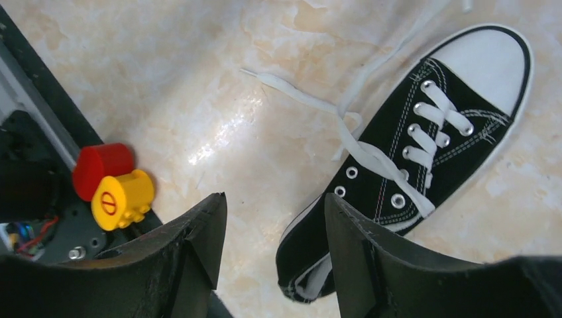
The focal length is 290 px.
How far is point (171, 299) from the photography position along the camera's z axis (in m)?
0.075

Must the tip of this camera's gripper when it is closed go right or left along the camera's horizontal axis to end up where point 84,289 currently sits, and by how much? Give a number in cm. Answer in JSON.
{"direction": "left", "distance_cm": 2.8}

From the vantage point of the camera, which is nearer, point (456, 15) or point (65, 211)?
point (456, 15)

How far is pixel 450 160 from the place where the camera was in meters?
0.210

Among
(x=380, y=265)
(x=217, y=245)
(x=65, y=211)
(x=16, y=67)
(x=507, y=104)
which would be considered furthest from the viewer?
(x=16, y=67)

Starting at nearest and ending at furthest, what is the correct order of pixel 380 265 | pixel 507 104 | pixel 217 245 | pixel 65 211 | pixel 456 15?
pixel 380 265, pixel 217 245, pixel 507 104, pixel 456 15, pixel 65 211

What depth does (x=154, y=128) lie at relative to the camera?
29.9cm

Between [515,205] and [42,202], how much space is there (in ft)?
1.418

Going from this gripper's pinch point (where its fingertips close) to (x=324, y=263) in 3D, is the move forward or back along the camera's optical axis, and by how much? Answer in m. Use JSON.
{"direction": "forward", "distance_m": 0.055}

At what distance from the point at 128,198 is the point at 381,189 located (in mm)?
223

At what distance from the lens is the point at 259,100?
0.903 feet

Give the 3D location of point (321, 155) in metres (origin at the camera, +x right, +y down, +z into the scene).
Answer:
(0.036, -0.005, 0.258)

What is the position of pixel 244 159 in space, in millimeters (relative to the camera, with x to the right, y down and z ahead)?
(-35, -2, 275)

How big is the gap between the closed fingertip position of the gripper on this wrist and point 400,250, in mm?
80

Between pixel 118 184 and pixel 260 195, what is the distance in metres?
0.131

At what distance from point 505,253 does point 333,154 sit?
0.155m

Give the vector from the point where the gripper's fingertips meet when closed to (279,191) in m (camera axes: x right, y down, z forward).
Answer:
(0.002, 0.008, 0.116)

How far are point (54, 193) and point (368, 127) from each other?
32.1 cm

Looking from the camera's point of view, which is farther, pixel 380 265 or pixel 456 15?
pixel 456 15

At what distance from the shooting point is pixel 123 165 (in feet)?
0.935

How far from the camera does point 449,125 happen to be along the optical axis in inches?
8.10

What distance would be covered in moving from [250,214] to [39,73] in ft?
1.052

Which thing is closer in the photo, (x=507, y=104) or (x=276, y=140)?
(x=507, y=104)

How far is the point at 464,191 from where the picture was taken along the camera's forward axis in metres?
0.231

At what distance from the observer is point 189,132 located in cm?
28.9

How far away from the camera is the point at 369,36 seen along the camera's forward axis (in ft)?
0.841

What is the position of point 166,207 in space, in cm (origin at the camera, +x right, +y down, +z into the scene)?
(-11.7, 4.7, 28.9)
